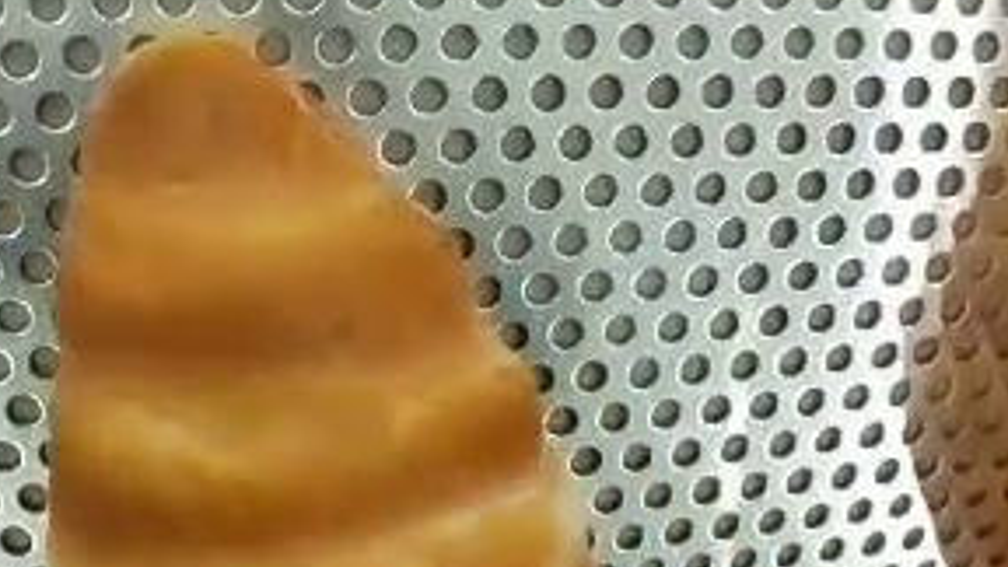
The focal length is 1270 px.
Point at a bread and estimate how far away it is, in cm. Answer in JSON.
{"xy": [316, 537], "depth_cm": 13.6}
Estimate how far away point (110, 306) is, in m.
0.137
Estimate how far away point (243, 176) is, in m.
0.137
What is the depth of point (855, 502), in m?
0.198
